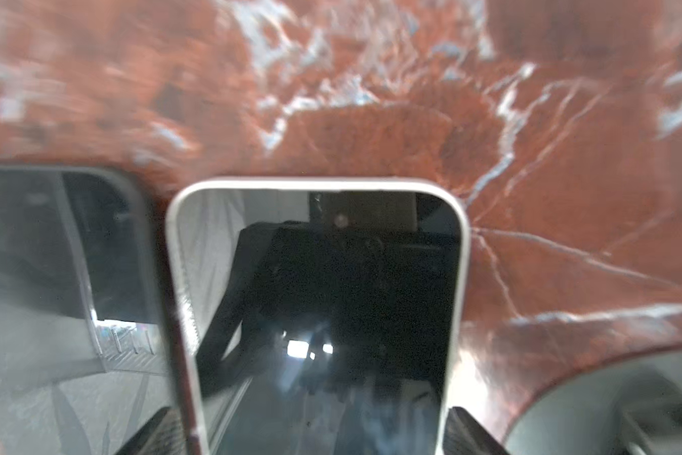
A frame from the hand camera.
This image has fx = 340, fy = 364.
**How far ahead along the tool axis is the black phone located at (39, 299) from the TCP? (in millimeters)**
It's 16 mm.

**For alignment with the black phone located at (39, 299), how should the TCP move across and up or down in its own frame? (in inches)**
Move the gripper 3.0 in to the left and 1.1 in up.

